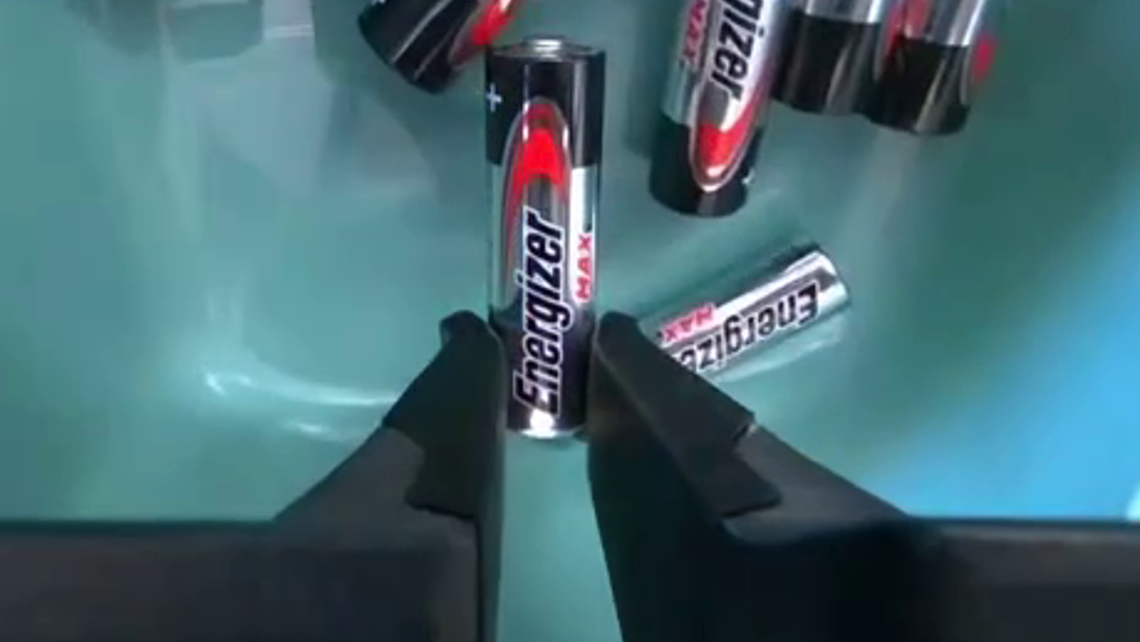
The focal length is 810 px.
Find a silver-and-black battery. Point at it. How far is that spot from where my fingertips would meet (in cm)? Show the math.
Where the fingertips would meet: at (553, 360), depth ~ 11.0 cm
Silver-and-black battery: at (543, 214), depth ~ 9.6 cm
Ahead = object depth - fingertip depth = 9.6 - 11.0 = -1.4 cm
Right of the fingertips ~ -0.2 cm
Down from the fingertips ~ -2.0 cm
Straight-line distance = sqrt(ahead**2 + right**2 + down**2) = sqrt((-1.4)**2 + (-0.2)**2 + (-2.0)**2) = 2.4 cm
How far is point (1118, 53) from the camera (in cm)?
9.3
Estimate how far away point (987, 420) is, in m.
0.11
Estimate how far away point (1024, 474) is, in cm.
10.7
